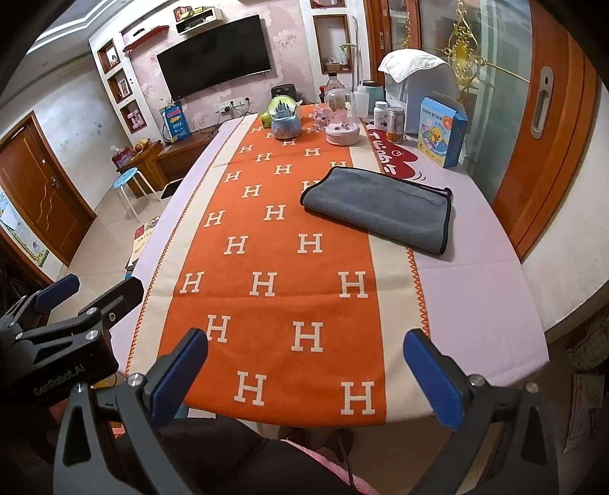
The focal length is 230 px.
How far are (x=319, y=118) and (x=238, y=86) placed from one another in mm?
1842

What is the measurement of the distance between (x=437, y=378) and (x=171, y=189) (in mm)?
2723

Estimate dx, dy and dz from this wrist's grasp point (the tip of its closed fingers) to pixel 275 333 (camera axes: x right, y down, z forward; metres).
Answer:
(-0.047, 0.071, 0.210)

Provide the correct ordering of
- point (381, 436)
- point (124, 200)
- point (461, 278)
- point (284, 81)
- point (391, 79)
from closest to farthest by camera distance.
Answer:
point (461, 278)
point (391, 79)
point (381, 436)
point (284, 81)
point (124, 200)

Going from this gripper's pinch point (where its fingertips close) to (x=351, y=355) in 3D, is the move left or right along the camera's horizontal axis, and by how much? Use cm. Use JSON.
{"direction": "right", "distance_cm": 6.4}

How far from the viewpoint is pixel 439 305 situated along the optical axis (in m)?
0.322

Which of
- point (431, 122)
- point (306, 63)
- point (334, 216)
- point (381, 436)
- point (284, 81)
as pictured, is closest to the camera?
point (334, 216)

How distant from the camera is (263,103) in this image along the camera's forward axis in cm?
195.4

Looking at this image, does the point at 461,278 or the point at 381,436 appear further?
the point at 381,436

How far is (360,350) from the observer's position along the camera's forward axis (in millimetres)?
305

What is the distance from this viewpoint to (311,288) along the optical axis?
1.234ft

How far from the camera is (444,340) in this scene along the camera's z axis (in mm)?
289

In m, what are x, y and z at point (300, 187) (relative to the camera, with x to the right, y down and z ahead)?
(-0.011, -0.177, 0.537)

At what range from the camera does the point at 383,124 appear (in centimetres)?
66.6

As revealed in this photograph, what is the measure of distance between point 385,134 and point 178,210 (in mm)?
695

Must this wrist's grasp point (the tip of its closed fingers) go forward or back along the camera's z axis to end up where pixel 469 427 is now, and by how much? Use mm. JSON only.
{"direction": "back", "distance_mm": 84}

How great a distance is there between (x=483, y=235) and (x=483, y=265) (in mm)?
85

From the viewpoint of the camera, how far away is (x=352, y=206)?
44.5 cm

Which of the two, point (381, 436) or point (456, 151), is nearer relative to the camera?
point (456, 151)

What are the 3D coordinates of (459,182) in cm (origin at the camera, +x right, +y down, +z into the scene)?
(40.6, -20.8, 48.8)

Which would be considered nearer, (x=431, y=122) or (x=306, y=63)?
(x=431, y=122)

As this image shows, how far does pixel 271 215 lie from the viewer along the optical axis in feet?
1.615

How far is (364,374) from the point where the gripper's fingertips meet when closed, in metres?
0.210

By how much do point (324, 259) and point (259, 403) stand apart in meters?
0.258

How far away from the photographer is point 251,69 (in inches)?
63.48

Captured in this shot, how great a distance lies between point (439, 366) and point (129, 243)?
8.016 feet

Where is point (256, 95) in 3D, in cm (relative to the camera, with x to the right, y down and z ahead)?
(-49.4, -168.8, 188.6)
